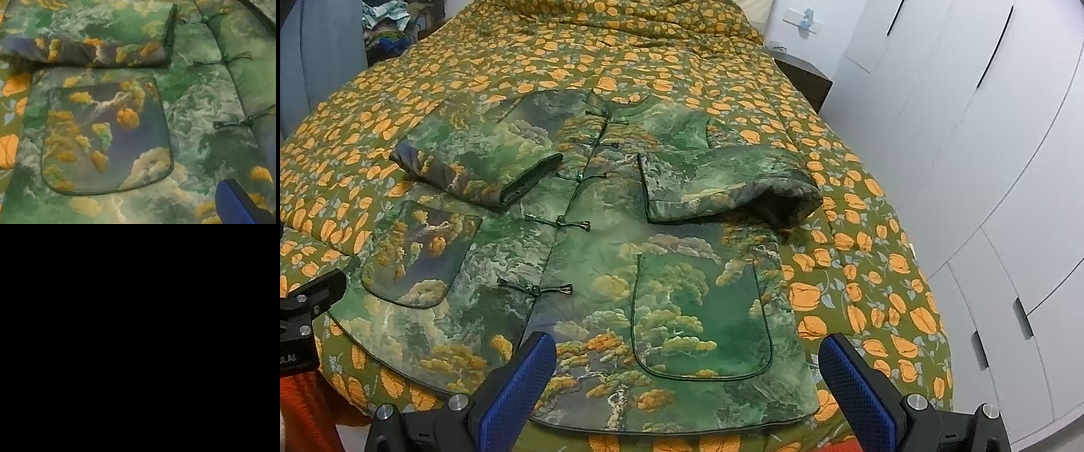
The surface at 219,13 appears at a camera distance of 372 millimeters.
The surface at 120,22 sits 353 millimeters from the camera.
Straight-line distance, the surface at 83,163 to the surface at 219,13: 296 millimeters.
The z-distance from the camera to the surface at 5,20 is 350 millimeters.
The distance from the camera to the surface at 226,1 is 385 millimeters.
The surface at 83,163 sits 257 millimeters from the camera.
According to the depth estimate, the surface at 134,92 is 305 millimeters from the camera.
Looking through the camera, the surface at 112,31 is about 343 millimeters away.
